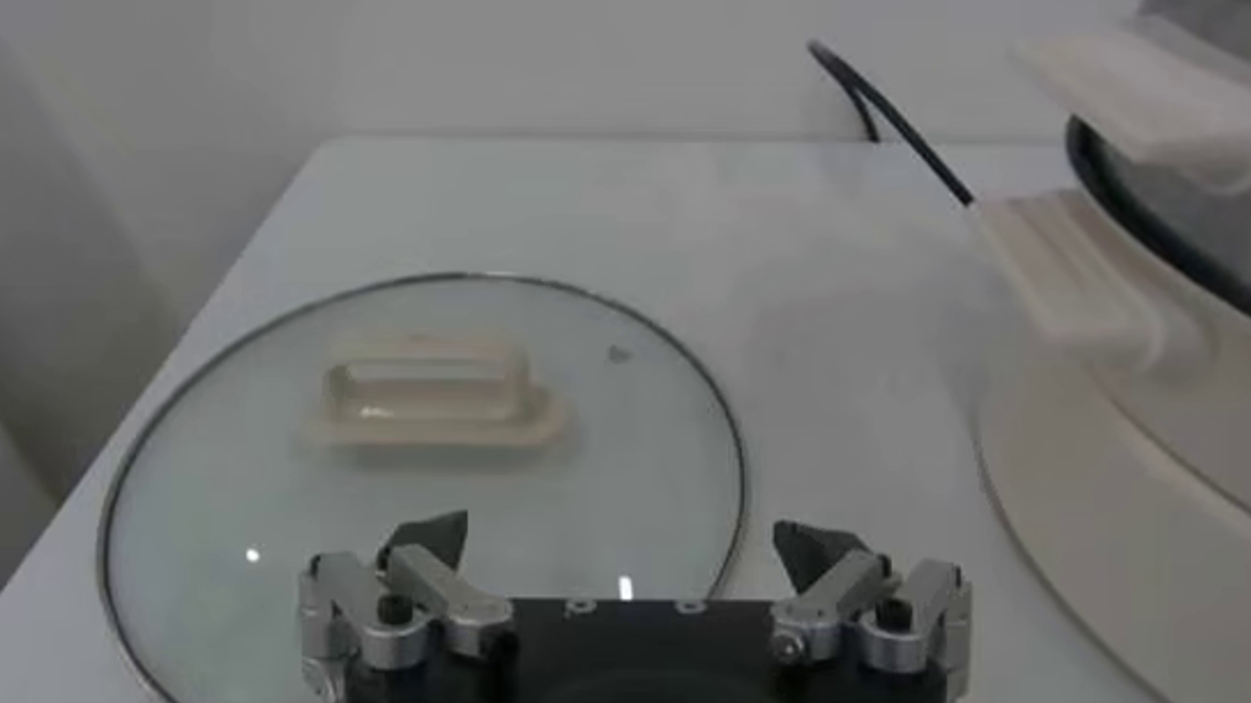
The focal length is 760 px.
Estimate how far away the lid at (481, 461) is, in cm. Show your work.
Physical size ≈ 27.2 cm
Endpoints: (114, 624), (700, 365)
Size in pixels = √((700 - 114)² + (624 - 365)²) = 641 px
Distance = focal length · physical size / size in pixels = 760 · 27.2 / 641 = 32.2 cm
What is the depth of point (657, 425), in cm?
35.4
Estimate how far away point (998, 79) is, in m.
0.584
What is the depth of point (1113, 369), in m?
0.217
